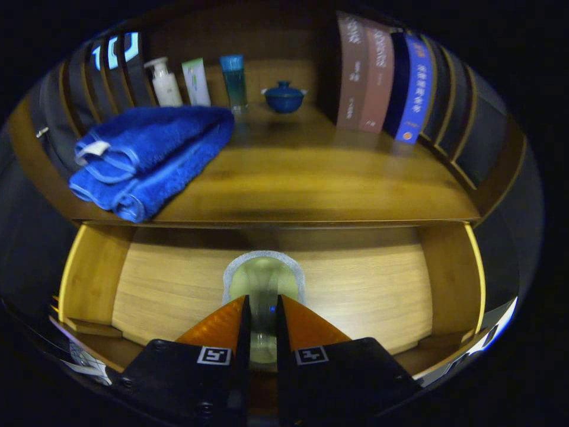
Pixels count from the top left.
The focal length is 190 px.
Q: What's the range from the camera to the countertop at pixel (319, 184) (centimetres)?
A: The countertop at pixel (319, 184) sits about 17.4 centimetres away.
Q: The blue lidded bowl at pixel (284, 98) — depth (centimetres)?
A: It's roughly 24.8 centimetres from the lens.
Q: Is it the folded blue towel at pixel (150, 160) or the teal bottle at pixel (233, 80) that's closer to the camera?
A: The folded blue towel, by the look of it.
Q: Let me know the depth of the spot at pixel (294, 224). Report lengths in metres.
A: 0.146 metres, roughly.
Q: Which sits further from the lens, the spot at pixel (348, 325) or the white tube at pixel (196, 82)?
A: The more distant is the white tube at pixel (196, 82).
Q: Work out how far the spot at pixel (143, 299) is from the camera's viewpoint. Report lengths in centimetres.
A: The spot at pixel (143, 299) sits about 19.7 centimetres away.
